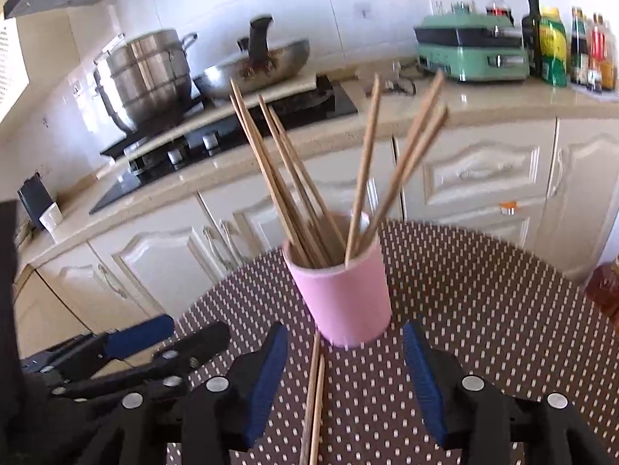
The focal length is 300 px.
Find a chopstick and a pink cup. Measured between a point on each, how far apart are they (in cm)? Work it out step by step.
Chopstick: pixel (312, 384), depth ≈ 25.5 cm
Pink cup: pixel (347, 299), depth ≈ 23.5 cm
Difference across the image ≈ 9.0 cm
Depth difference = 25.5 - 23.5 = 2.0 cm
Straight-line distance = √(difference across the image² + depth difference²) = √(9.0² + 2.0²) = 9.2 cm
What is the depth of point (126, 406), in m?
0.060
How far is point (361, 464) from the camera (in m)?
0.195
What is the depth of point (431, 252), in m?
0.352
